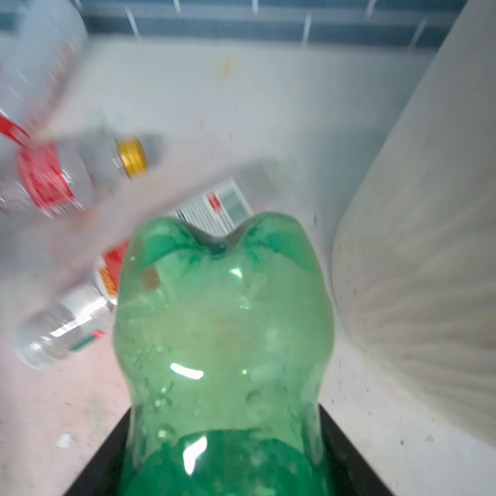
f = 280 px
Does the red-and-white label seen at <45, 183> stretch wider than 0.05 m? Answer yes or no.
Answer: no
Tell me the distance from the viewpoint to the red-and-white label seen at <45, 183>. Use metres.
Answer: 0.227
